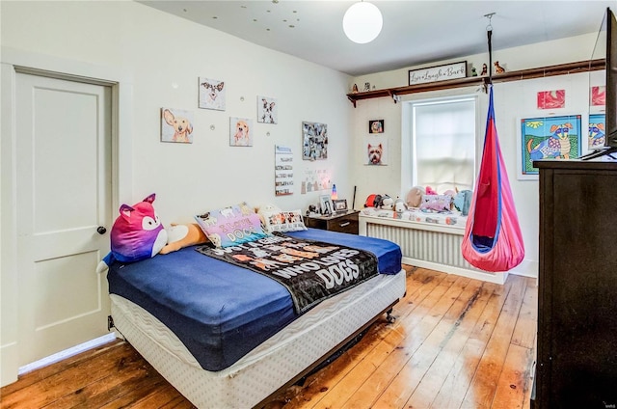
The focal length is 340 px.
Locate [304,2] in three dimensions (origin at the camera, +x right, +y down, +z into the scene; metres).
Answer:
(-0.03, -1.58, 2.65)

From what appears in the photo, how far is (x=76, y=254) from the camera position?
2.47 meters

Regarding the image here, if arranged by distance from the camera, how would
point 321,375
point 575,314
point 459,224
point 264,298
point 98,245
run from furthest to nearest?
point 459,224 → point 98,245 → point 321,375 → point 264,298 → point 575,314

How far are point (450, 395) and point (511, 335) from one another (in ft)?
3.24

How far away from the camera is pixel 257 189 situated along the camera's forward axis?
3.67 meters

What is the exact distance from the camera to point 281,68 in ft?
12.6

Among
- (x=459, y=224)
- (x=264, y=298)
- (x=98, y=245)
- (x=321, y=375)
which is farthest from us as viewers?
(x=459, y=224)

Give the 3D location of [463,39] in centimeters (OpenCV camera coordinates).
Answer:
(160, -170, 349)

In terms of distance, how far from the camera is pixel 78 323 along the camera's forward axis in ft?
8.21

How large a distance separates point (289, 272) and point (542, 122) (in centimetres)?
325

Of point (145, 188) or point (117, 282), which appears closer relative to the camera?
point (117, 282)

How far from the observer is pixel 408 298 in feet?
10.8

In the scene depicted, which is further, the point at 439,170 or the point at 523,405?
the point at 439,170

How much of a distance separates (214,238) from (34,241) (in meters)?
1.18

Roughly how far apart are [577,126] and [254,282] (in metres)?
3.57

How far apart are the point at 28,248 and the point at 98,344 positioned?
2.80ft

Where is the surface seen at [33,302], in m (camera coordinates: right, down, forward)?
(-1.86, 0.66, 2.29)

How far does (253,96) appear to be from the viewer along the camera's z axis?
11.7 feet

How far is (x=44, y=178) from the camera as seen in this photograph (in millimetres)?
2301

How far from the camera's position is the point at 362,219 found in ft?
15.2

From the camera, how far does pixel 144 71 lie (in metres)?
2.71

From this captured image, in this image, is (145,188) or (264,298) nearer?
(264,298)

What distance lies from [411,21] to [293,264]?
7.88 feet
